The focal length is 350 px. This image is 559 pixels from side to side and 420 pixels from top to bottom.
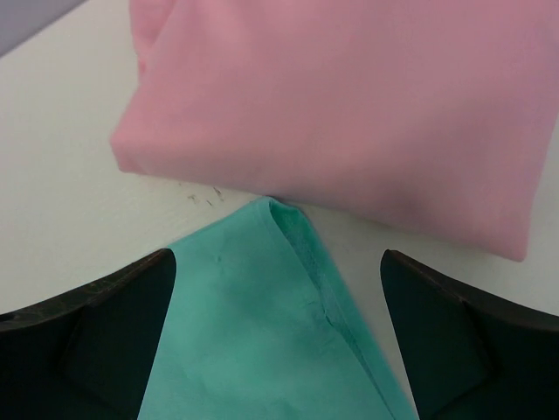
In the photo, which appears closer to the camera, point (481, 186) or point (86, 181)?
point (481, 186)

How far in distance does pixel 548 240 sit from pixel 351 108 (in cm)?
13.6

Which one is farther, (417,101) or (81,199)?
(81,199)

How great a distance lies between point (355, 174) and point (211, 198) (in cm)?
9.1

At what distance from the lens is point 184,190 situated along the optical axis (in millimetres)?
219

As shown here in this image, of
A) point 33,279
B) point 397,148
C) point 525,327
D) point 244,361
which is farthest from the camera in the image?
point 33,279

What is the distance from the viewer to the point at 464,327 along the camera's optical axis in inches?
3.15

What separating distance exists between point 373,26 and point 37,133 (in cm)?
22.9

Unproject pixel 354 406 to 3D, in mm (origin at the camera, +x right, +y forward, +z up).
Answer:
(43, 190, -110)

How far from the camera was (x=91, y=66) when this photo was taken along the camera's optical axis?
0.238m

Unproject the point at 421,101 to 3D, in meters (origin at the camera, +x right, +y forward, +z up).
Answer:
(0.075, 0.179, 0.056)

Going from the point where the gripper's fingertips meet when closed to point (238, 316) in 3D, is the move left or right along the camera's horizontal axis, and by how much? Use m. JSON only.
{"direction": "left", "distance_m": 0.021}

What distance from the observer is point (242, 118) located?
0.183m

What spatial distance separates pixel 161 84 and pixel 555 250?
0.242 meters

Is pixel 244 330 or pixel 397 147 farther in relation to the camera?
pixel 244 330

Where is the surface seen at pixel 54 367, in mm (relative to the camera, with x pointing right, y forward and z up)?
(-47, 72, -33)

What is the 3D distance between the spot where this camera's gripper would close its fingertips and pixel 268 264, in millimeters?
59

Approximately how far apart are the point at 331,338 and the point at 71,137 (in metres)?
0.214

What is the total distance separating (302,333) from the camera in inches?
7.84

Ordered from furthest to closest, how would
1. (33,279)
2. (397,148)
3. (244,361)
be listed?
(33,279)
(244,361)
(397,148)

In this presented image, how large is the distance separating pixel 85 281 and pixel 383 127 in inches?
7.96

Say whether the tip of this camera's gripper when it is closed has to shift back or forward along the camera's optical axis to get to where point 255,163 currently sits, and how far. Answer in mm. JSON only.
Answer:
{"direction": "forward", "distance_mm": 36}

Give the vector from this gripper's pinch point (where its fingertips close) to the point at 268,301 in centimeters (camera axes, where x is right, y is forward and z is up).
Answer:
(-0.2, 5.4, -3.6)

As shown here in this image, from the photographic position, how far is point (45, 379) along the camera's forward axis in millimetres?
69

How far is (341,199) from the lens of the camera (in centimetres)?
18.4

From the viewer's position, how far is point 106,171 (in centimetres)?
22.6

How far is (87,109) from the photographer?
0.766 feet
